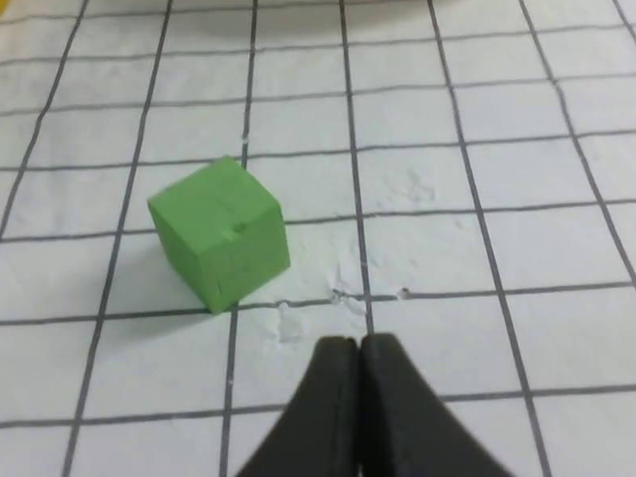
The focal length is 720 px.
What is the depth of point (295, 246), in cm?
28.1
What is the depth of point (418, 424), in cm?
8.7
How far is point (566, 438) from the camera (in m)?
0.22
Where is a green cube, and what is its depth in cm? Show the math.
Position in the image: (221, 231)
Edges: (185, 177), (260, 285)
Size in pixels = √((260 − 185)² + (285 − 177)²) = 131 px
Real size ≈ 4.7 cm
Distance = focal length × real size ÷ size in pixels = 720 × 4.7 ÷ 131 = 25.8 cm
